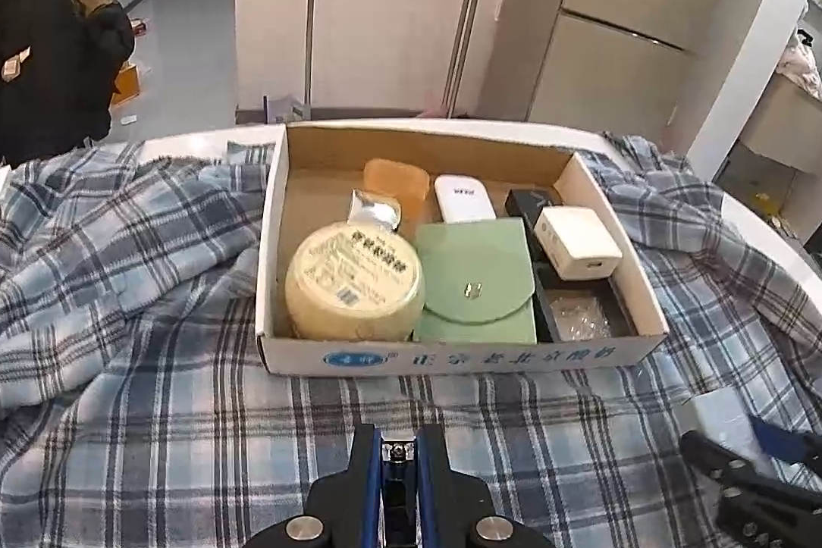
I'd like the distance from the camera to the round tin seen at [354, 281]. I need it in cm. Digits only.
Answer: 22.8
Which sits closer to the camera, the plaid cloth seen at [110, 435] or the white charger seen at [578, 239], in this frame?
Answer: plaid cloth
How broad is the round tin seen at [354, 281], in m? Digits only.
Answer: 0.069
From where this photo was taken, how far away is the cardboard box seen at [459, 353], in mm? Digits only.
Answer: 237
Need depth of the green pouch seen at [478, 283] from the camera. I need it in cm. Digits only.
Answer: 27.2
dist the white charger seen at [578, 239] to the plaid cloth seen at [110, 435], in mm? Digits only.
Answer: 306
